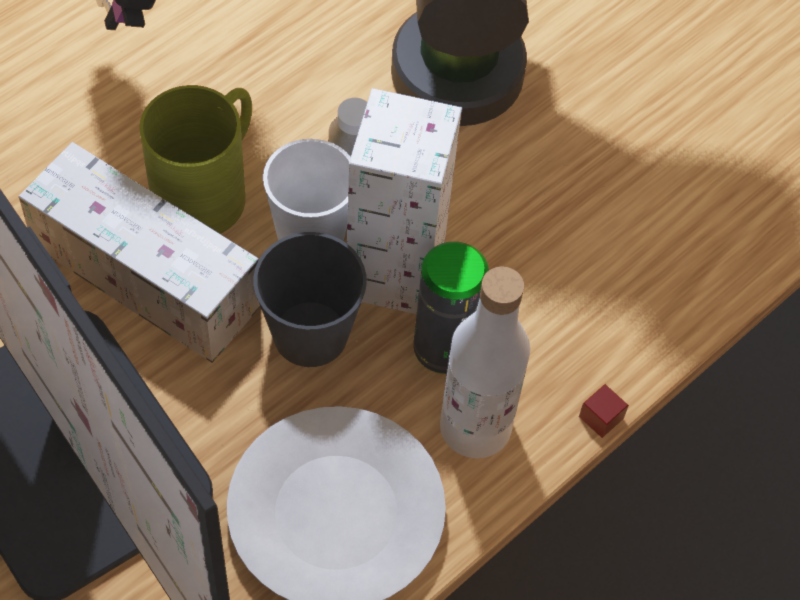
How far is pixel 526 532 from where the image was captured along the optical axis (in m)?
2.128

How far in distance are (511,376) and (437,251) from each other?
0.124 metres

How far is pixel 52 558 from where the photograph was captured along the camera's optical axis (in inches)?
50.55

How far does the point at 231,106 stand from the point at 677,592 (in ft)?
3.349

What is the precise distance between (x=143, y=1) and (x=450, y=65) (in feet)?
0.945

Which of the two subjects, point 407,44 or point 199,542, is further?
point 407,44

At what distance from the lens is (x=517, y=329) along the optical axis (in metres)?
1.215

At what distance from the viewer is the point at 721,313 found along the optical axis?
1.433m

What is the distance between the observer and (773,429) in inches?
87.33

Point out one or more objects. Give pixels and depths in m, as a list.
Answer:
- box (400, 192): 1.263 m
- cup (308, 188): 1.424 m

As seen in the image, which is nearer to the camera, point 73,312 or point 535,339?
point 73,312

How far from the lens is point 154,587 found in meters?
1.286

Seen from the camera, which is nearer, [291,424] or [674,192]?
[291,424]

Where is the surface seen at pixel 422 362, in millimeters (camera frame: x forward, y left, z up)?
(1386, -19, -53)

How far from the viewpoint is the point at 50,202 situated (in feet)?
4.479

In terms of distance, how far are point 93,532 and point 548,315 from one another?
427 millimetres

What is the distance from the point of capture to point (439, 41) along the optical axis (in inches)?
56.07

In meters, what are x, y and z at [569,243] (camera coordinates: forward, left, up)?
(1.462, -0.151, 0.050)
